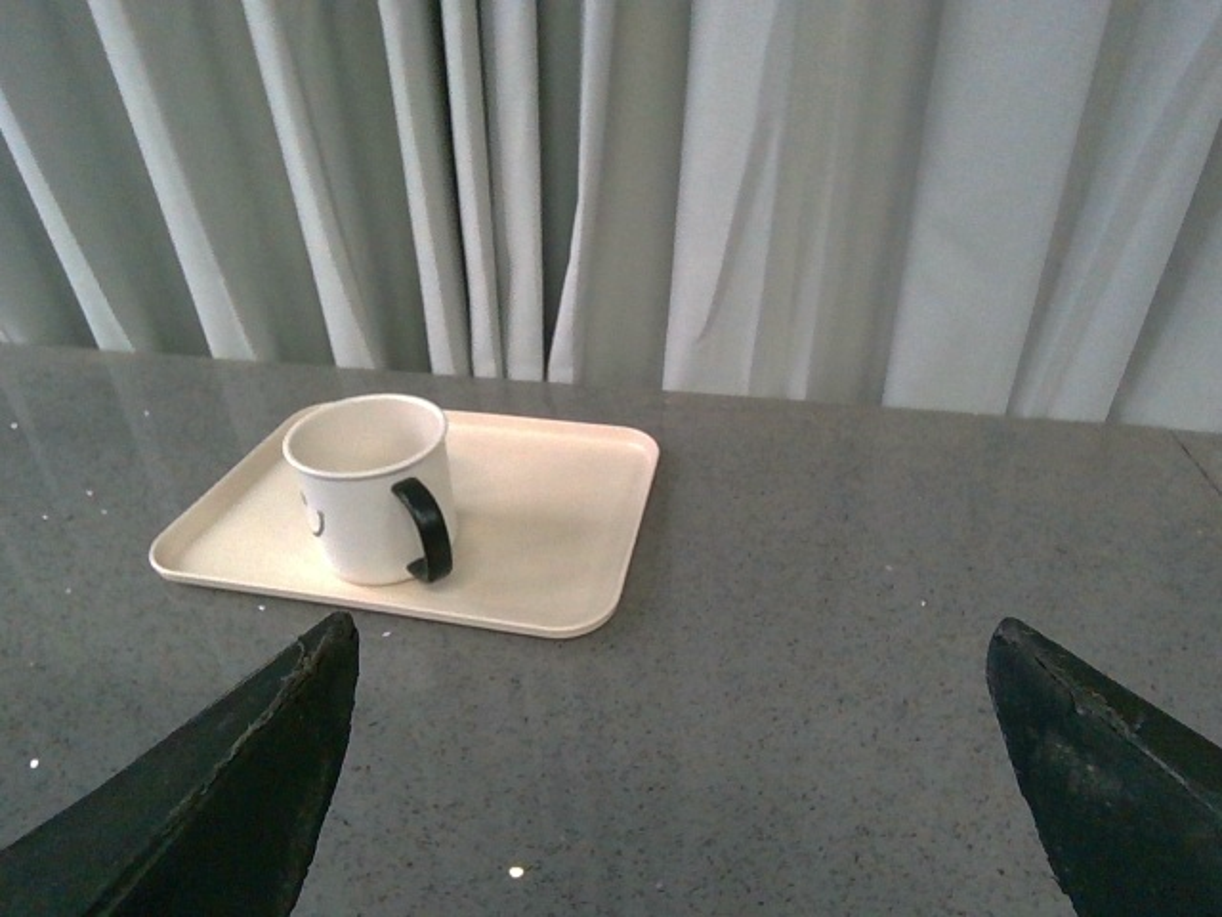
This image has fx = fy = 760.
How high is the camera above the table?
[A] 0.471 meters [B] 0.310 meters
B
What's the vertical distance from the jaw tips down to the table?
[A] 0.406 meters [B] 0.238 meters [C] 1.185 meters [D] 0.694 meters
B
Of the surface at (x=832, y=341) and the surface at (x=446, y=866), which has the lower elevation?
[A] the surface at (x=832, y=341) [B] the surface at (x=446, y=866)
B
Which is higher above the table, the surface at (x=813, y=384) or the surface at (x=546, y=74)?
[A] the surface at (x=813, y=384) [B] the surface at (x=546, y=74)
B
